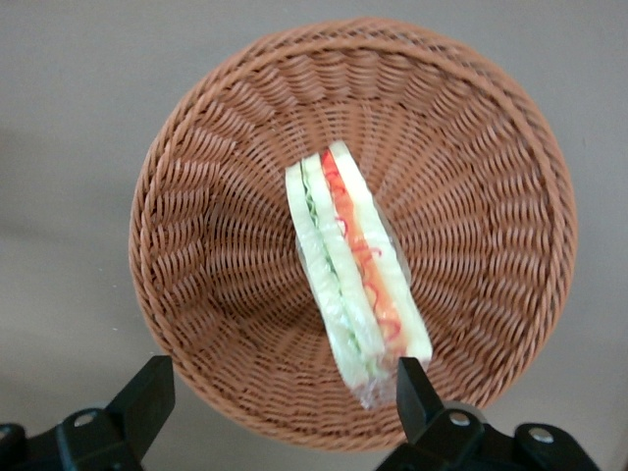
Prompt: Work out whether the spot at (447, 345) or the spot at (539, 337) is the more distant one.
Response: The spot at (447, 345).

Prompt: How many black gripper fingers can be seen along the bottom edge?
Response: There are two black gripper fingers.

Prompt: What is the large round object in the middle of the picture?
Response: a wicker basket

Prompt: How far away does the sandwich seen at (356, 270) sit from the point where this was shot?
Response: 0.208 m.

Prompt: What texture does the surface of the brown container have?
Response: a woven texture

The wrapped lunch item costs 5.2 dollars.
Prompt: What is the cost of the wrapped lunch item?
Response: It costs 5.2 dollars.

